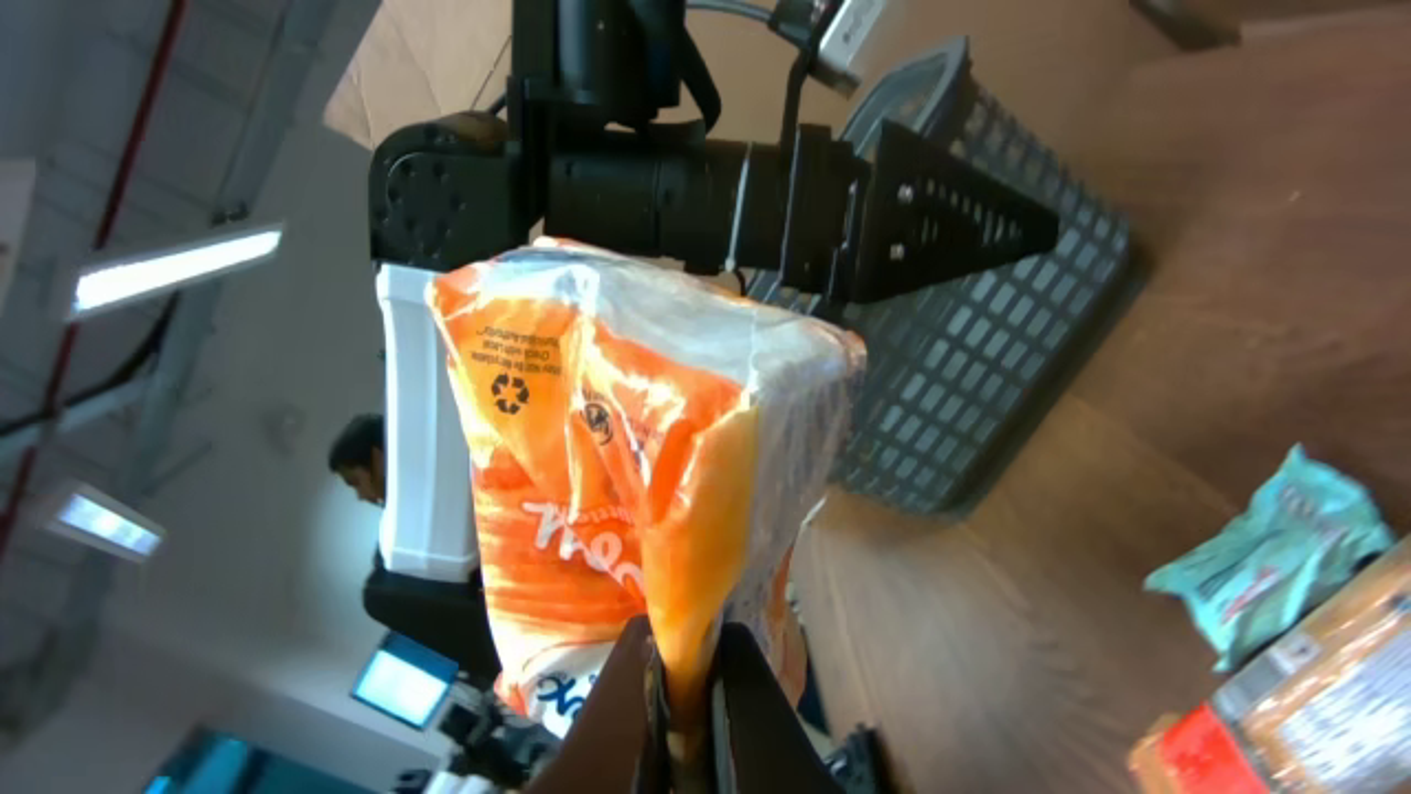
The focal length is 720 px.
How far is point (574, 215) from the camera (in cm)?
30.7
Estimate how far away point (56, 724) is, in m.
4.041
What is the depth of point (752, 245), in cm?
29.3
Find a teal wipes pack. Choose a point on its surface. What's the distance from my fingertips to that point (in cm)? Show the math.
Where the fingertips would meet: at (697, 656), depth ≈ 9.5 cm
Teal wipes pack: at (1290, 550), depth ≈ 40.2 cm
Ahead = object depth − fingertip depth = 40.2 − 9.5 = 30.7 cm
Right of the fingertips ≈ 33.6 cm
Down from the fingertips ≈ 5.4 cm
Distance = √(ahead² + right² + down²) = √(30.7² + 33.6² + 5.4²) = 45.8 cm
